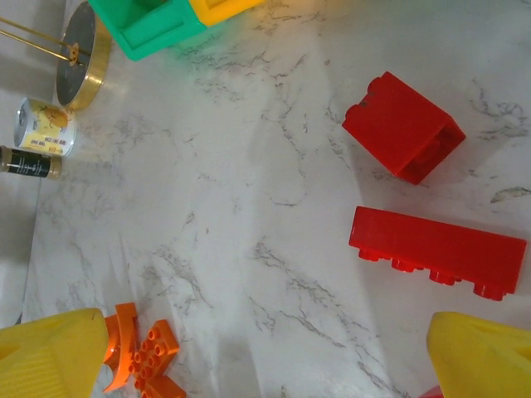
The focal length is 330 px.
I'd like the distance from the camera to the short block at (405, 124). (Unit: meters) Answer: 0.140 m or so.
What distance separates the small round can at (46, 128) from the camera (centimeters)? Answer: 46.3 cm from the camera.
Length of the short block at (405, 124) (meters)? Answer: I make the short block at (405, 124) about 0.048 m.
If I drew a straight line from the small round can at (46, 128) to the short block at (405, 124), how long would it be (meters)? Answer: Best guess: 0.499 m.
